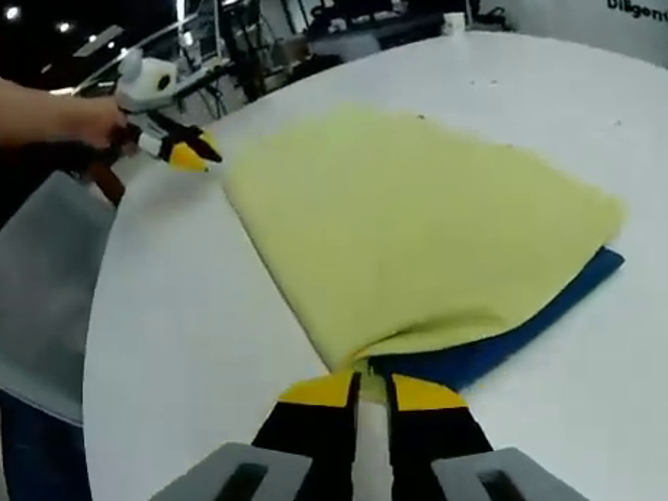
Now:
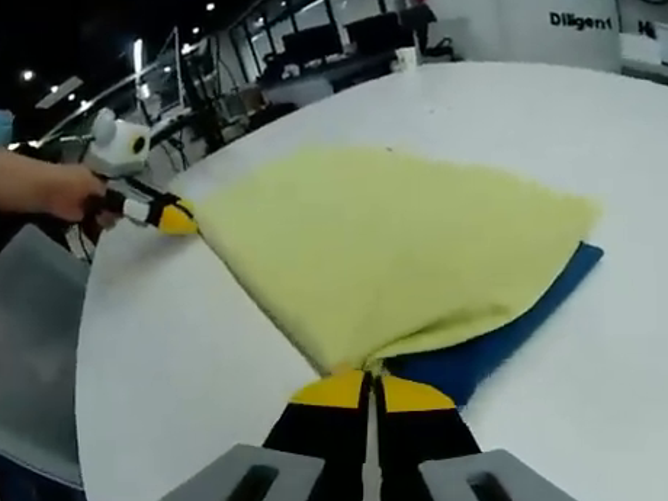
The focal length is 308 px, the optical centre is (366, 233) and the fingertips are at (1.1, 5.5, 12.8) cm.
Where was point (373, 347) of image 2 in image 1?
[373, 339]
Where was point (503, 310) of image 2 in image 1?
[503, 317]
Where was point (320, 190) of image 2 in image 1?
[345, 153]
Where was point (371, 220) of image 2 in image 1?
[389, 191]
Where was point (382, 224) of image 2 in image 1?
[400, 197]
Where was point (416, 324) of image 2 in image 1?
[419, 317]
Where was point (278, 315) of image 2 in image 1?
[287, 289]
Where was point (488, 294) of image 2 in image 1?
[497, 293]
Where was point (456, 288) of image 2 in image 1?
[465, 283]
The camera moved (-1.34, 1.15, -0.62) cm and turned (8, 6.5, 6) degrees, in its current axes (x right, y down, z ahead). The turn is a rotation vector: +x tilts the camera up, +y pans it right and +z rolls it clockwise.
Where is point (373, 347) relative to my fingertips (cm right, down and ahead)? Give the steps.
Match in image 1: (373, 339)
Lens distortion: too large to triangulate
Estimated depth ≈ 13.5 cm
Right of the camera ≈ 0.4 cm
Down from the camera ≈ 5.3 cm
From the fingertips = (right, down, depth) - fingertips = (0.4, 5.3, 13.5) - (1.1, 5.5, 12.8) = (-0.7, -0.2, 0.7) cm
Between the fingers? maybe
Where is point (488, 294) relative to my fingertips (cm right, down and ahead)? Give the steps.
Match in image 1: (497, 293)
Lens distortion: small
Corrected for the turn = (497, 293) rotated by (-8, -6.5, -6) degrees = (469, 323)
Disparity in y = 323 - 294 = 29 px
Pixels from centre = 323 - 233 = 90 px
Depth = (focal length * move down - pixels from centre * move ahead) / disparity = (308 * 1.15 - 90 * (-0.62)) / 29 = (354.2 - (-55.8)) / 29 = 410 / 29 = 14.1 cm
Right of the camera ≈ 6.0 cm
Down from the camera ≈ 3.0 cm
From the fingertips = (right, down, depth) - fingertips = (6.0, 3.0, 14.1) - (1.1, 5.5, 12.8) = (4.9, -2.5, 1.3) cm
Between the fingers? no
